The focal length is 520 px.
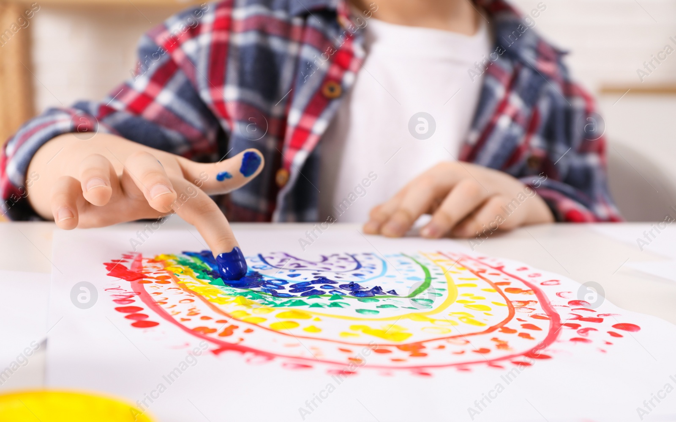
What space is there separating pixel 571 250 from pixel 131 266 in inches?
14.1

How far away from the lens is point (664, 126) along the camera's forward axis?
1596 mm

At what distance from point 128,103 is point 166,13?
4.69ft

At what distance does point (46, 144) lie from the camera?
1.70ft

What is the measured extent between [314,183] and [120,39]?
1.55 m

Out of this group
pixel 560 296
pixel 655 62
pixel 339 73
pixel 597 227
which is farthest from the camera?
pixel 655 62

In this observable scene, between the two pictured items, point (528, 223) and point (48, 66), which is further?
point (48, 66)

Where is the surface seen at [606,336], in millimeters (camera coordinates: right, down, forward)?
(134, 62, 261)

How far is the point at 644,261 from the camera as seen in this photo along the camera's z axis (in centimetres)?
42

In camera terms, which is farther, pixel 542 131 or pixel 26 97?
pixel 26 97

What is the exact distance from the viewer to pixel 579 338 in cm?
26

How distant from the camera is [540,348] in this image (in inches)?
9.6

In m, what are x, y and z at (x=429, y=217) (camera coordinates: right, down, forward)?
(0.12, 0.01, 0.66)

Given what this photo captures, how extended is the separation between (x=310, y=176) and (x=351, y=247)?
0.84 feet

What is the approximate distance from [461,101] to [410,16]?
0.48 feet

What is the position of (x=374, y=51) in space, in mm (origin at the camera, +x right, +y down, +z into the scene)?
(53, -227, 744)

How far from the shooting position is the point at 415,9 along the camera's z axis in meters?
0.77

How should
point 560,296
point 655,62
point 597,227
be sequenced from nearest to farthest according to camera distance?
point 560,296
point 597,227
point 655,62

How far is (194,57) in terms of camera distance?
67 cm

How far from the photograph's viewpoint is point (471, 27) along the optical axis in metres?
0.82

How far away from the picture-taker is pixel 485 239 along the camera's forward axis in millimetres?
504

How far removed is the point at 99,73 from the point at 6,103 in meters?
0.32
